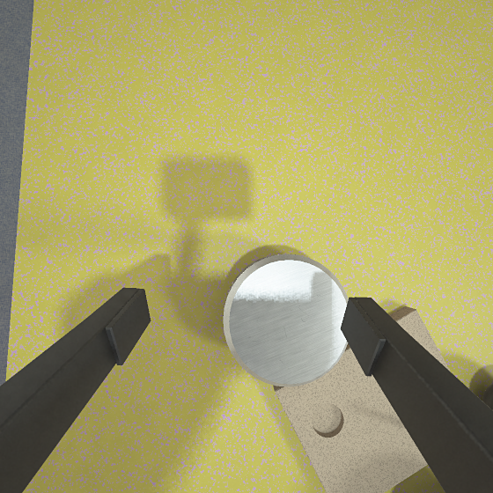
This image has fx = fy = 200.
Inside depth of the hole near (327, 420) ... 0.004 m
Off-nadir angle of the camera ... 5°
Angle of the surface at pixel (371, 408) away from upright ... 90°
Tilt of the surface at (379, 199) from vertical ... 90°
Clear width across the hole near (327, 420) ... 0.024 m
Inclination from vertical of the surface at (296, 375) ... 90°
